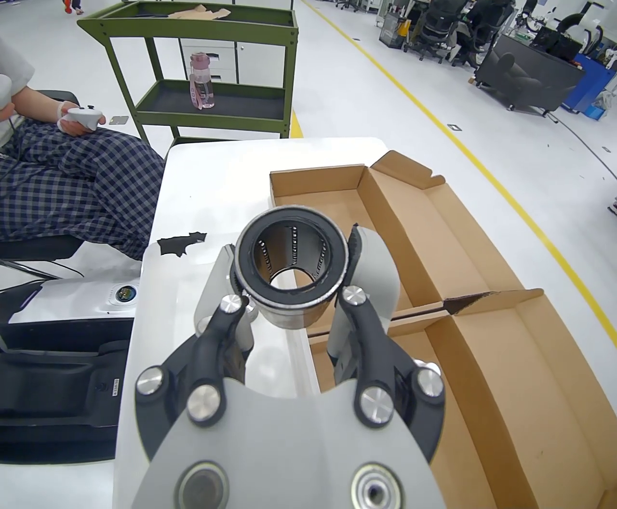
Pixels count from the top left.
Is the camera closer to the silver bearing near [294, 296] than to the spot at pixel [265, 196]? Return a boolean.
True
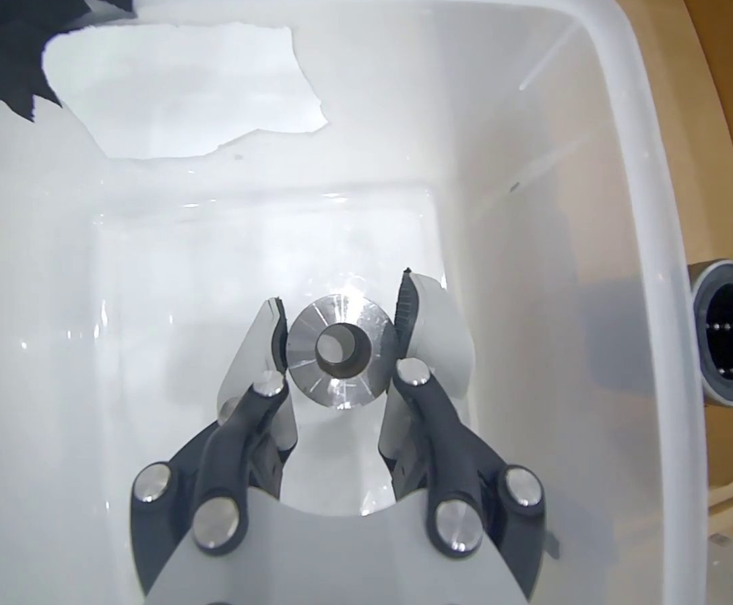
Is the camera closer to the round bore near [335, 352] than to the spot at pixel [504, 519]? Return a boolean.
False
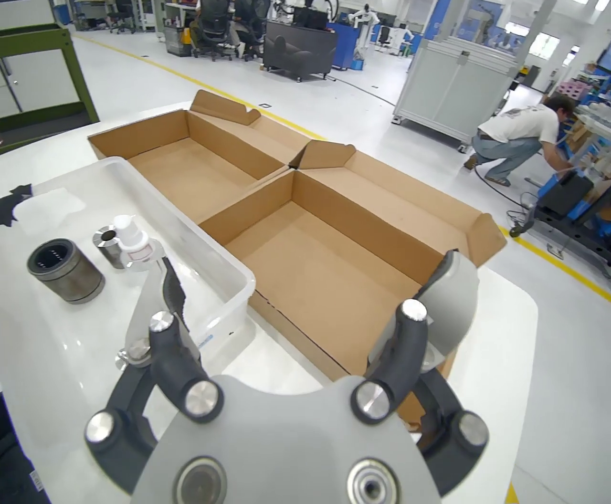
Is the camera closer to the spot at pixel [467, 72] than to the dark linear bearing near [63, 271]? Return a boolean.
False
